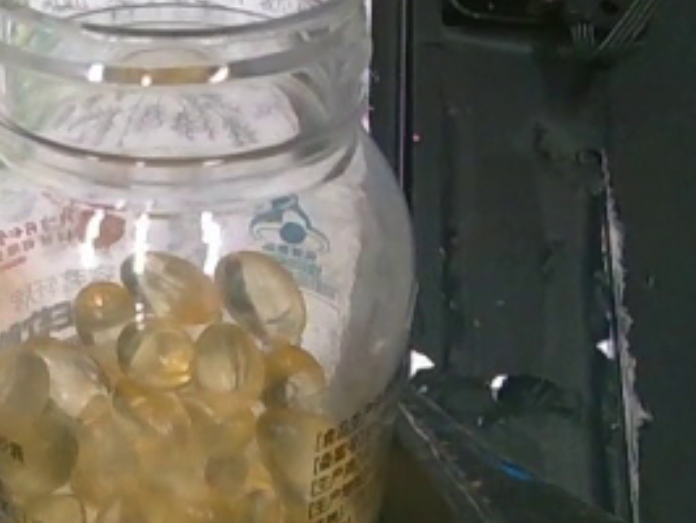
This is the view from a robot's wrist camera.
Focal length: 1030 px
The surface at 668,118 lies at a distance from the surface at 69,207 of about 302 mm.
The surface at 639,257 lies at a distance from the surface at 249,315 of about 260 mm.
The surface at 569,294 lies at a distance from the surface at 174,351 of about 248 mm.
